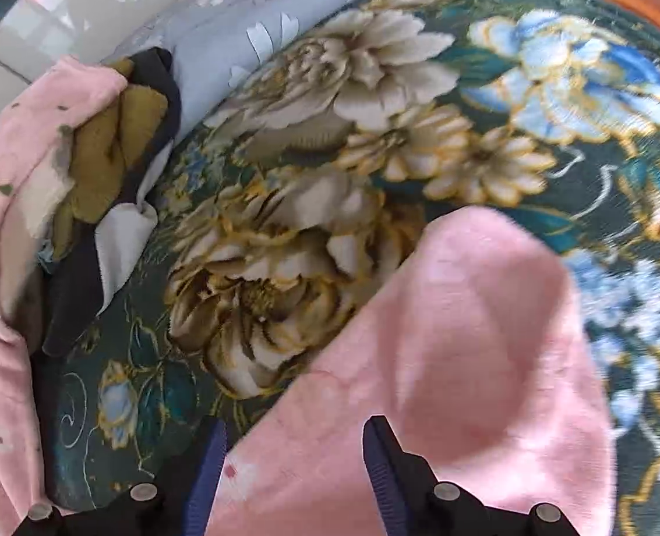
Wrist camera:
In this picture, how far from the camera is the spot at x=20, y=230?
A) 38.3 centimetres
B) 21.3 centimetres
B)
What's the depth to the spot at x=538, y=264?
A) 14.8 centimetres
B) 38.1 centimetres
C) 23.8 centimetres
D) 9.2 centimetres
A)
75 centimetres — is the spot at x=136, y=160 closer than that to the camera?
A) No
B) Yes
B)
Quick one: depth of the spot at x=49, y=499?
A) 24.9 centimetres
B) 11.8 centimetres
A)
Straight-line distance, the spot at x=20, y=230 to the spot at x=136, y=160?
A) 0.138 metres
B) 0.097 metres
A)
